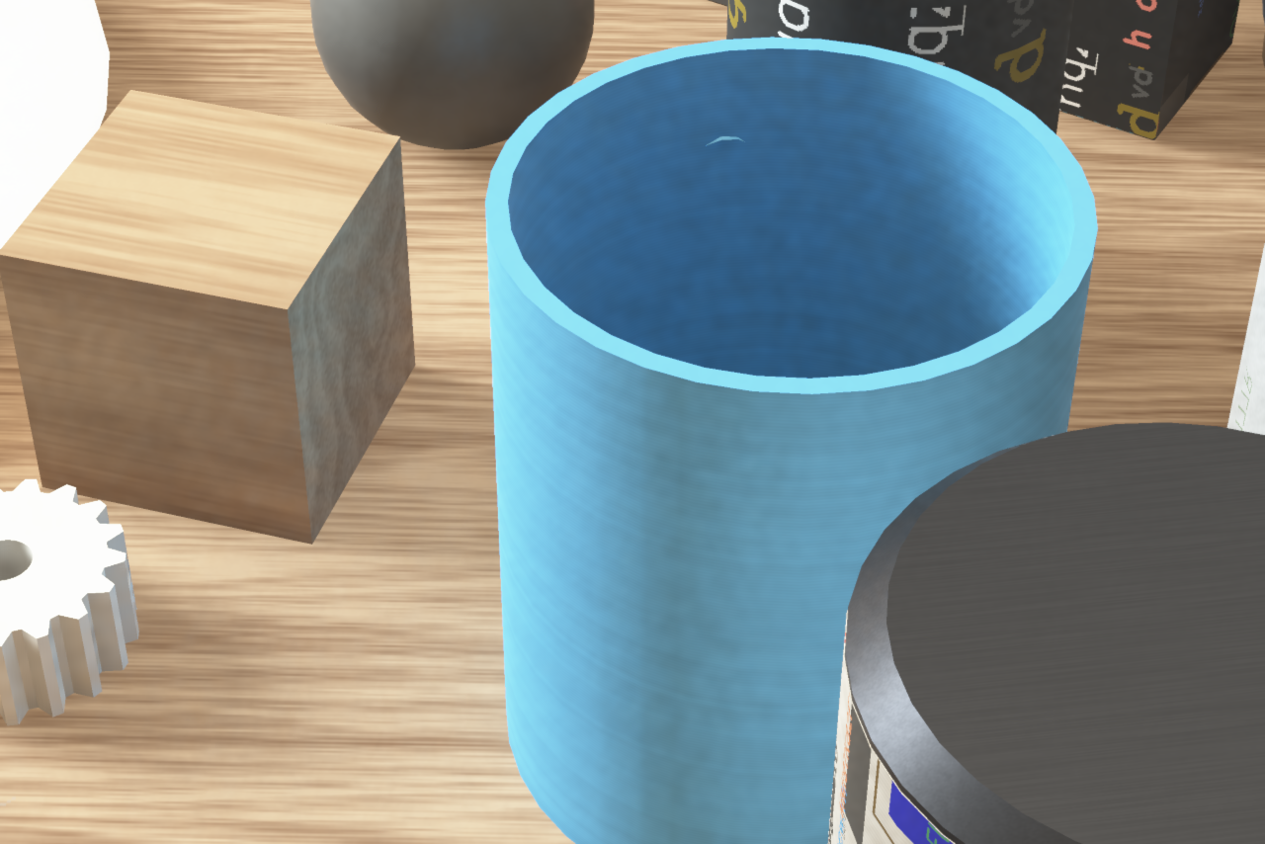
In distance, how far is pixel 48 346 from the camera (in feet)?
1.376

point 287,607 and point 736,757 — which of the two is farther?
point 287,607

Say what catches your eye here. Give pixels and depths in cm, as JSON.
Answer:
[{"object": "block", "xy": [213, 312], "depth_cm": 40.4}]

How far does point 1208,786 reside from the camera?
24.5 centimetres

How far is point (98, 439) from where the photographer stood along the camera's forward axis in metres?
0.430

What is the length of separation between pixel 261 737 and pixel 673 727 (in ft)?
0.259

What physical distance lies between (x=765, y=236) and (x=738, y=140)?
0.019 metres

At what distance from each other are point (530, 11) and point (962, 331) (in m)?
0.140

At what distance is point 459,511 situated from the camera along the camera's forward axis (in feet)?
1.436

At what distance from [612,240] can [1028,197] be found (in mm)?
63

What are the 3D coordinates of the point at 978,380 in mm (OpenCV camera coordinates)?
(43, -5, 315)

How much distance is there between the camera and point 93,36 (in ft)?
1.721

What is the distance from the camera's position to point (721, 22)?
1.836 ft

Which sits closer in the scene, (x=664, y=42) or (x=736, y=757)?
(x=736, y=757)

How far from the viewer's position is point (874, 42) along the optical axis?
0.409m

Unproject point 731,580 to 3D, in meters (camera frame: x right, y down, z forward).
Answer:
(0.013, 0.021, 0.330)

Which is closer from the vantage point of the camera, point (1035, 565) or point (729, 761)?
point (1035, 565)

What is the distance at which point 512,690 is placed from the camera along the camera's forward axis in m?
0.384
